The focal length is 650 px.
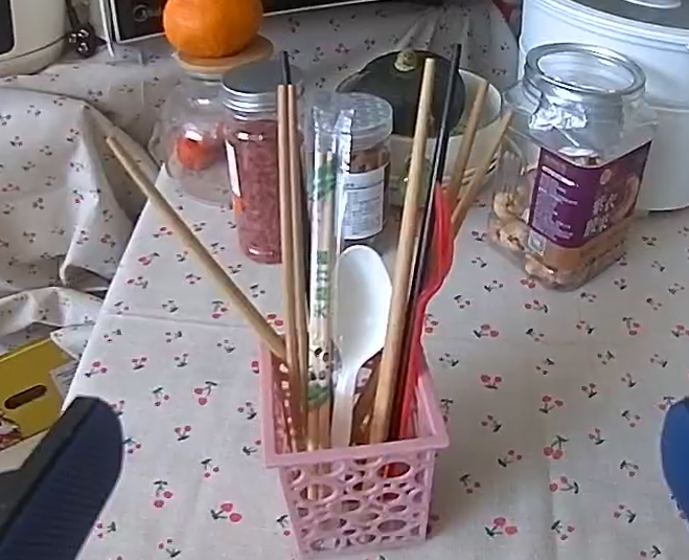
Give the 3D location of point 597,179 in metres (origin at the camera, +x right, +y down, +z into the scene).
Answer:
(0.169, -0.066, 0.403)

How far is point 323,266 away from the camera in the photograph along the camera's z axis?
28.8 cm

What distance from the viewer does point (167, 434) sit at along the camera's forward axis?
38.0 centimetres

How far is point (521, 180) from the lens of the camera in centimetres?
45.6

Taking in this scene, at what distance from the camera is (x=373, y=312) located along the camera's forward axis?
11.62 inches

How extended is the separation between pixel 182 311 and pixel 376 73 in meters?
0.256

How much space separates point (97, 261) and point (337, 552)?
1.527 ft

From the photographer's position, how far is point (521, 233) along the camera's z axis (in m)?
0.477

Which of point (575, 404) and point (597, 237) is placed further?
point (597, 237)

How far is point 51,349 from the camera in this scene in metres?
0.689

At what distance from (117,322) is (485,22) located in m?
0.574

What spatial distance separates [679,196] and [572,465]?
29.1 cm

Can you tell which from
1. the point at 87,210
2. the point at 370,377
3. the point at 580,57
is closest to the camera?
the point at 370,377

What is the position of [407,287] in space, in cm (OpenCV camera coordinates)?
(2.7, 0.3, 27.9)

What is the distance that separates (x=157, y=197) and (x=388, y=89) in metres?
0.303

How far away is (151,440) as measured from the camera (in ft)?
1.236

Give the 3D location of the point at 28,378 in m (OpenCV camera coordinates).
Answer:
(-0.372, 0.121, 0.688)

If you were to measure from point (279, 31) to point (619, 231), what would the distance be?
408mm

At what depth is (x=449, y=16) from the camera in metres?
0.721

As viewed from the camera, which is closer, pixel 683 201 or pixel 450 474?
pixel 450 474

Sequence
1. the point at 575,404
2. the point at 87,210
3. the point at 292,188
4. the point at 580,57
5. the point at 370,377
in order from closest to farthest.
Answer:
the point at 292,188 < the point at 370,377 < the point at 575,404 < the point at 580,57 < the point at 87,210

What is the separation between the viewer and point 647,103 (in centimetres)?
44.7

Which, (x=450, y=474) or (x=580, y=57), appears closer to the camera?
(x=450, y=474)
